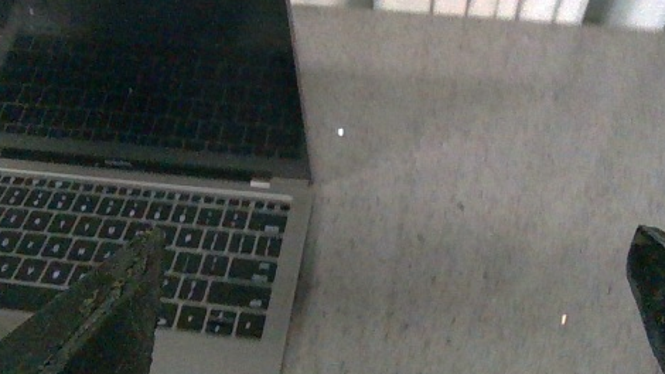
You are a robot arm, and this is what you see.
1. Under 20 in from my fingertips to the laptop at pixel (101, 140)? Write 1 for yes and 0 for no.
1
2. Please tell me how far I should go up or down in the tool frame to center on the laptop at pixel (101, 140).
down: 6.0 in
